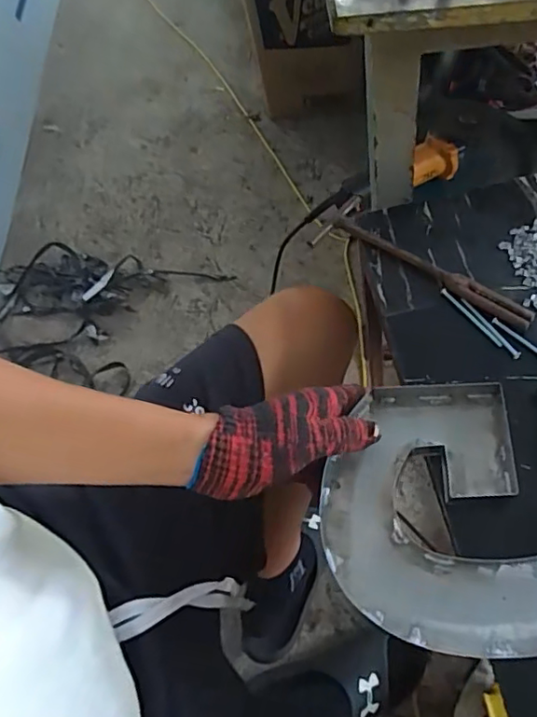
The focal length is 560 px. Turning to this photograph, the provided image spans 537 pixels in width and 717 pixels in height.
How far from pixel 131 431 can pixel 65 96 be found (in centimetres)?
152.8

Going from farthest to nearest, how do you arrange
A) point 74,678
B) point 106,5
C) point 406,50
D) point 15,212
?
point 106,5 → point 15,212 → point 406,50 → point 74,678

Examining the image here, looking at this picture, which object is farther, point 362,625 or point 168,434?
point 362,625

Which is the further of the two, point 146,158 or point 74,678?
point 146,158

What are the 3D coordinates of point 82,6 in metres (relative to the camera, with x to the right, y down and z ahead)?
(-0.561, -1.133, 1.863)

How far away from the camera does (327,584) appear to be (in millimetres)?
975

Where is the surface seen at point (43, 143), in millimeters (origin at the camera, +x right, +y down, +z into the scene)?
(-552, -571, 1568)

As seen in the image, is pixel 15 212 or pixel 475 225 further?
pixel 15 212

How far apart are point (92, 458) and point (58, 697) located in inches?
5.45

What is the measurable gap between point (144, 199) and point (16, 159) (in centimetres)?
33.7

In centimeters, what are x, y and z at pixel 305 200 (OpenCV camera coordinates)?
(10.3, -38.4, 132.6)

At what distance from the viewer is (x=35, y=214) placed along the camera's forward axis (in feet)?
4.680

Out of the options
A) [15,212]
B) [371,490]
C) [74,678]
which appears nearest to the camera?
[74,678]

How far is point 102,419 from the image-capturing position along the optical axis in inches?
17.16

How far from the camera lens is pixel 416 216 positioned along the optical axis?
55.3cm

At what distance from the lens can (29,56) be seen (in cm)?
166.7

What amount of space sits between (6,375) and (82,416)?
6.1 centimetres

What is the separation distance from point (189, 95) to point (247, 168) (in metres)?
0.311

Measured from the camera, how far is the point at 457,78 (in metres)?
1.142

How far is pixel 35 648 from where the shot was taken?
390mm

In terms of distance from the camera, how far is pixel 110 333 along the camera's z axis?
1.285 m

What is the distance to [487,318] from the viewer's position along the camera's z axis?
1.597 feet

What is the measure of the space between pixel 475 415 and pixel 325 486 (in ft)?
0.448
